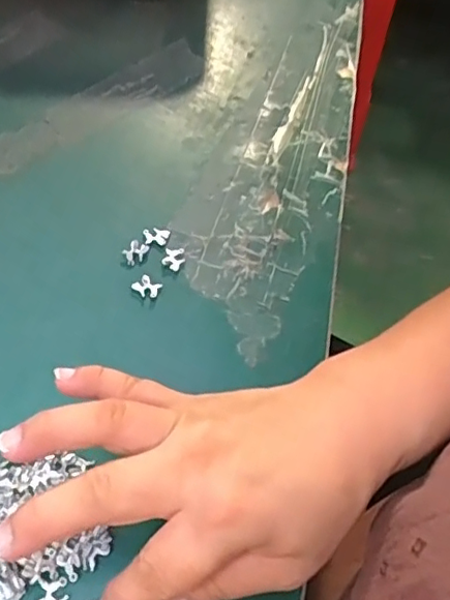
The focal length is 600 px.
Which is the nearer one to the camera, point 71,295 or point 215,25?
point 71,295

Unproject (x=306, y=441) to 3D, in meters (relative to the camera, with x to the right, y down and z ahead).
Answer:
(0.031, 0.054, 0.235)

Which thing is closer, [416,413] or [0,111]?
[416,413]

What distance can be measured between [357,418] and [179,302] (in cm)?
13.0

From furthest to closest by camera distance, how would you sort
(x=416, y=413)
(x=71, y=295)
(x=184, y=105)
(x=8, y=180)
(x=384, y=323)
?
(x=384, y=323)
(x=184, y=105)
(x=8, y=180)
(x=71, y=295)
(x=416, y=413)

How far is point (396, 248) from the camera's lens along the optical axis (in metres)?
1.412

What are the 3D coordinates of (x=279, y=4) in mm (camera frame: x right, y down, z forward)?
(47, -260, 523)

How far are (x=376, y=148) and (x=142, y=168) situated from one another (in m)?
1.356

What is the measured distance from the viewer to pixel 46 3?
0.483 meters

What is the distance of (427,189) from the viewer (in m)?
1.550

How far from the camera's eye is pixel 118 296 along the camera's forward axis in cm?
33.5

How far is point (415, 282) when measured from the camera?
4.489ft

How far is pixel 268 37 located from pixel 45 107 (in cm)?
19.9

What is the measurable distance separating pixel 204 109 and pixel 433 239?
1.135 m

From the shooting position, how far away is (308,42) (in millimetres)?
496

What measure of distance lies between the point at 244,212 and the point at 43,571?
23.5 cm

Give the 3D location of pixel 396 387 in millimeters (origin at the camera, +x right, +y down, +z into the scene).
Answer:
(72, 36, 263)

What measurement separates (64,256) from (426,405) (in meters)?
0.208

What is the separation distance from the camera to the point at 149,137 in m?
0.408

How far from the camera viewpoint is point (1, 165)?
37.7 centimetres

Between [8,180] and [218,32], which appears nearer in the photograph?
[8,180]

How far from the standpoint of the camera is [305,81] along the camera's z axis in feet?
1.538

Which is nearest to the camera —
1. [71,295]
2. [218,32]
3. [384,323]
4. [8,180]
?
[71,295]
